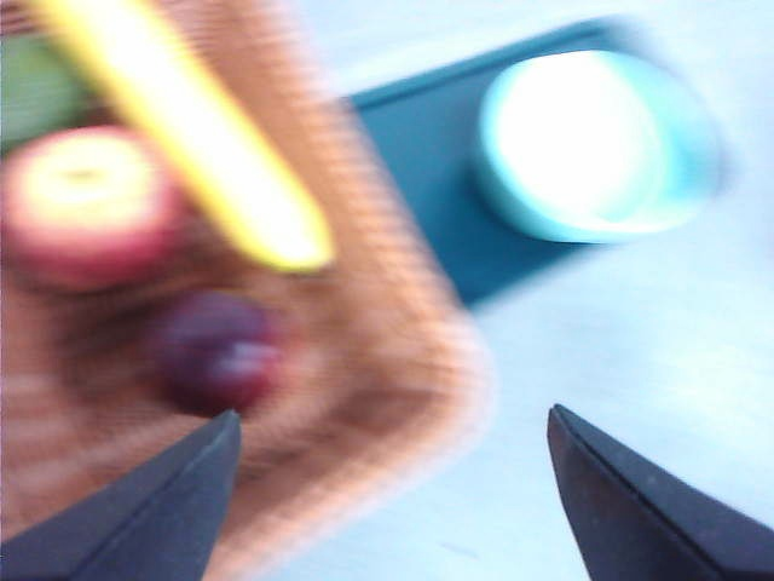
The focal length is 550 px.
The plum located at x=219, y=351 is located 12 cm from the end effector's fingertips.
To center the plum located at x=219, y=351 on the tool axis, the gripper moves 7 cm left and 3 cm down.
